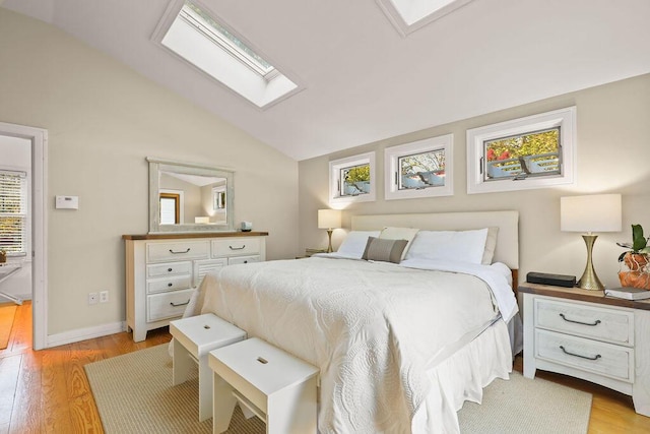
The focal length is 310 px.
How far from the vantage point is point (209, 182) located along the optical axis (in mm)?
3908

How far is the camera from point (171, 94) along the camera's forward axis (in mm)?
3592

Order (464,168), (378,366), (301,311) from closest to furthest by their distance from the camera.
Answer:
(378,366) < (301,311) < (464,168)

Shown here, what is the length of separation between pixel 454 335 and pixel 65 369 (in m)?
2.84

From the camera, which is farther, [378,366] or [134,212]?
[134,212]

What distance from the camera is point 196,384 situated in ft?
7.04

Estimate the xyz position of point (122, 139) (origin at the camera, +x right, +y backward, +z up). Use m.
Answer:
(-2.14, -3.25, 0.81)

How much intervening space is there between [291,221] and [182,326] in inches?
115

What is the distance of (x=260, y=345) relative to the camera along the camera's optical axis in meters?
1.71

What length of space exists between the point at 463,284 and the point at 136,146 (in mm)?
3451

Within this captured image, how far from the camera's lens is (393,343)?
4.31ft

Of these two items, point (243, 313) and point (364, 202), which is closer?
point (243, 313)

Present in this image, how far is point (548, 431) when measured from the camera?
1.63 metres

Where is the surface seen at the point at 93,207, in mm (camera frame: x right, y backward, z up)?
(-2310, -3082, 91)

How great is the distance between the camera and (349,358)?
4.24 ft

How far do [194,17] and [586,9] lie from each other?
10.1ft

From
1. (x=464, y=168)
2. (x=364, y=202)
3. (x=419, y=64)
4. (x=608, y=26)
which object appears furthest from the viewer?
(x=364, y=202)

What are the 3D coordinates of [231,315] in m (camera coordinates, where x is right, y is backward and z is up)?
(-0.65, -2.12, -0.68)

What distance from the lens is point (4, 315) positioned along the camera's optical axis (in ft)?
12.2

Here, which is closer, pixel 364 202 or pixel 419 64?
pixel 419 64

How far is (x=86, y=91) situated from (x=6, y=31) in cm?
67

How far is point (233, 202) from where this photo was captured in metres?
4.12

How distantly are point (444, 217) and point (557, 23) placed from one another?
171 centimetres
